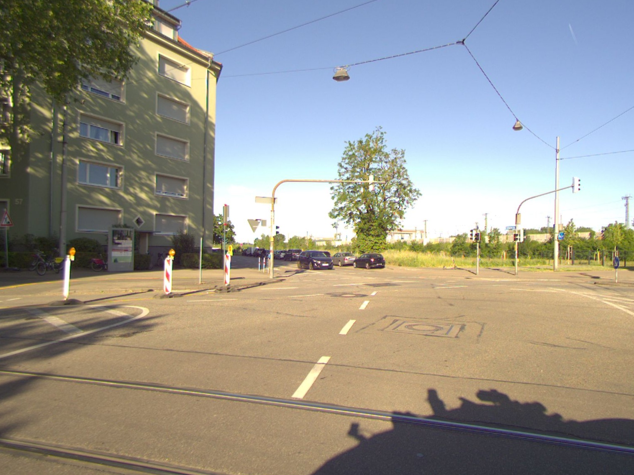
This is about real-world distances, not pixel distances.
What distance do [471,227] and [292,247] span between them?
3292 cm

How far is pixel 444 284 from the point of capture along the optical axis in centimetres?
1487

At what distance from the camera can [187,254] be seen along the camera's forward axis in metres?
29.3

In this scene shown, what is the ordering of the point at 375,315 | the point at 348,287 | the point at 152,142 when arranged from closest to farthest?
1. the point at 375,315
2. the point at 348,287
3. the point at 152,142

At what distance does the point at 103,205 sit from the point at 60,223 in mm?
6179

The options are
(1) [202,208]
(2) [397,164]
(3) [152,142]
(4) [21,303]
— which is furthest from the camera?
(2) [397,164]

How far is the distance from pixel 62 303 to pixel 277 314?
17.9 ft

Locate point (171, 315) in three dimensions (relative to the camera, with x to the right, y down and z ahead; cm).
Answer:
(-297, 153, 844)

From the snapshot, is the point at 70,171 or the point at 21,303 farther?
the point at 70,171

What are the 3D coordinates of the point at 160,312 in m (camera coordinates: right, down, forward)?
(-3.32, 1.53, 8.74)

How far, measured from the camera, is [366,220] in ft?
169

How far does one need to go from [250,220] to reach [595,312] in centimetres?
1757

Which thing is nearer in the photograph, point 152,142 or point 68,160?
point 68,160

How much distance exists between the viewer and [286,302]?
10.6 metres

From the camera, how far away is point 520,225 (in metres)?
29.1

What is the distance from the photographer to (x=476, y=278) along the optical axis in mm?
18447

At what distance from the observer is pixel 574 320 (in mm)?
8397

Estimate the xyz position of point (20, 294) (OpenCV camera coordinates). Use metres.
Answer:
(-8.37, 1.57, 11.71)

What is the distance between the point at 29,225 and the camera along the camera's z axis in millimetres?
24169

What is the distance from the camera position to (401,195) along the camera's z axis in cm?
5509

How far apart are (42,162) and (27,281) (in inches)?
511

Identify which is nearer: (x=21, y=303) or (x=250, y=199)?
(x=21, y=303)

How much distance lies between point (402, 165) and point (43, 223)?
36.6 metres
